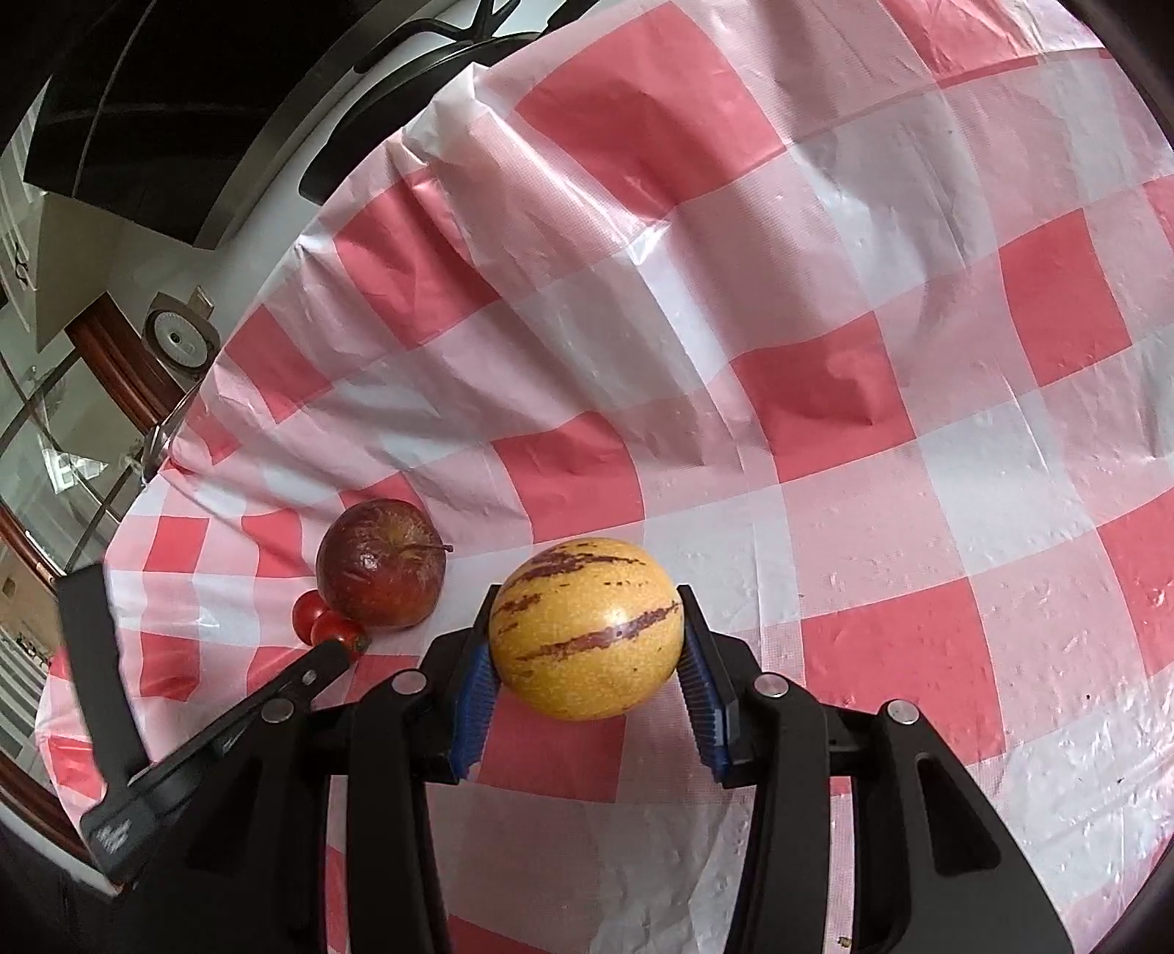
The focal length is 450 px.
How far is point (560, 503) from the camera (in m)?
0.206
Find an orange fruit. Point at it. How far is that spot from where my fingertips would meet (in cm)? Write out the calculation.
Where the fingertips would meet: at (591, 613), depth ≈ 12.9 cm
Orange fruit: at (588, 621), depth ≈ 9.0 cm
Ahead = object depth - fingertip depth = 9.0 - 12.9 = -3.9 cm
Right of the fingertips ≈ -0.1 cm
Down from the fingertips ≈ -0.9 cm
Total distance = √(ahead² + right² + down²) = √((-3.9)² + (-0.1)² + (-0.9)²) = 4.0 cm
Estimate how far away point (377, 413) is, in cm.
19.1
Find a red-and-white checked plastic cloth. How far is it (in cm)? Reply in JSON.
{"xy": [805, 299], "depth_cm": 11.8}
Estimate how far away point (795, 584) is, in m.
0.133
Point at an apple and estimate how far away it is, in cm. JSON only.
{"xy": [381, 558], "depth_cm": 18.5}
